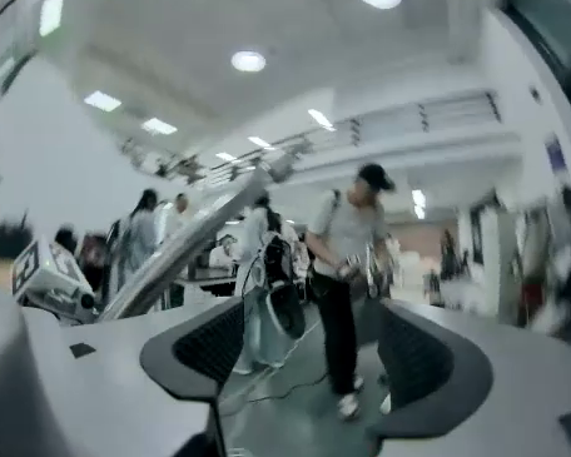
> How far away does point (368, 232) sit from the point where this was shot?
~1.146 metres
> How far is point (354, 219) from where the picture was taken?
~1.143 metres
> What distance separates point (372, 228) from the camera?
~1.154 metres
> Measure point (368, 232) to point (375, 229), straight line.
~0.061 metres
